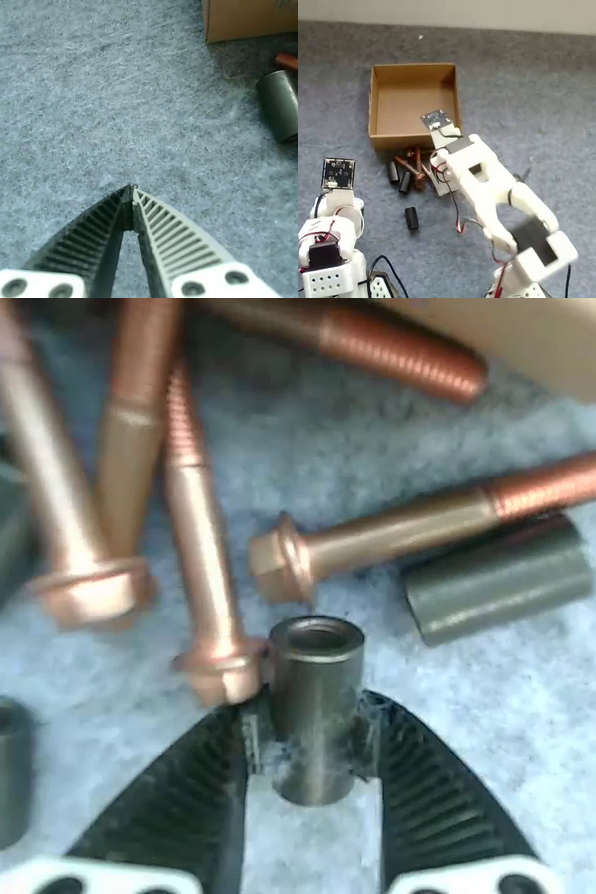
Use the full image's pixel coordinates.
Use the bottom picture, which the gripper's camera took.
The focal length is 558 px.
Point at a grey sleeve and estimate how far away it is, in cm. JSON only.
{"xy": [498, 581], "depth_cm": 11.5}
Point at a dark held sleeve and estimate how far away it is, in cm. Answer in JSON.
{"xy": [317, 663], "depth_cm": 10.1}
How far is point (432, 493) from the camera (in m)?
0.117
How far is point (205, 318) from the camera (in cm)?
10.7
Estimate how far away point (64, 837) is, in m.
0.150
